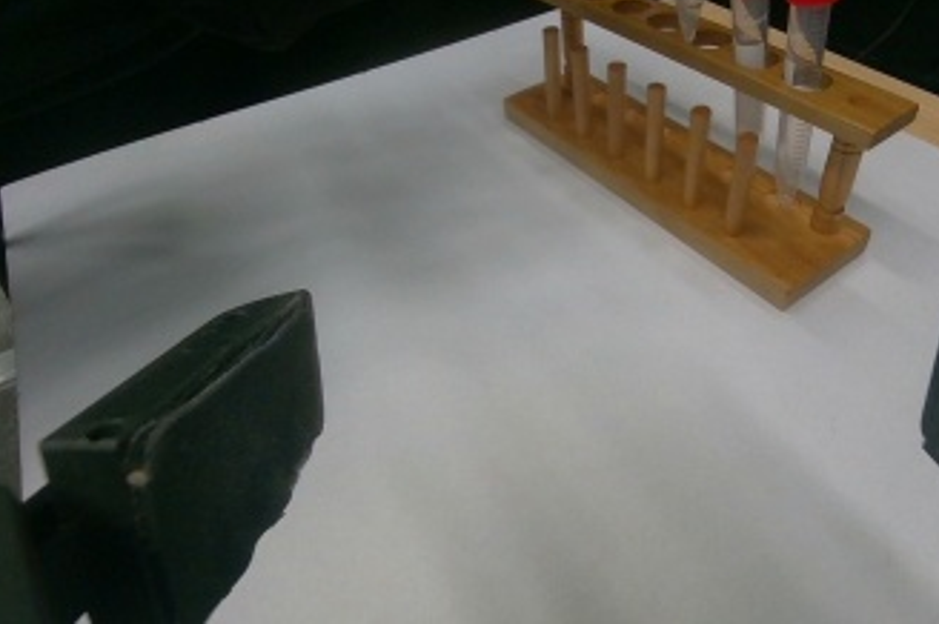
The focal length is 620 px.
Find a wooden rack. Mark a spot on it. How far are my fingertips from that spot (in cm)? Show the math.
Where the fingertips would meet: pixel (606, 315), depth ≈ 11.2 cm
Wooden rack: pixel (694, 184), depth ≈ 32.4 cm
Ahead = object depth − fingertip depth = 32.4 − 11.2 = 21.2 cm
Right of the fingertips ≈ 6.2 cm
Down from the fingertips ≈ -5.6 cm
Straight-line distance = √(ahead² + right² + down²) = √(21.2² + 6.2² + (-5.6)²) = 22.8 cm
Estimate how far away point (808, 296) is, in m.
0.31
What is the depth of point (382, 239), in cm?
35.2
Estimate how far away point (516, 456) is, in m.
0.25
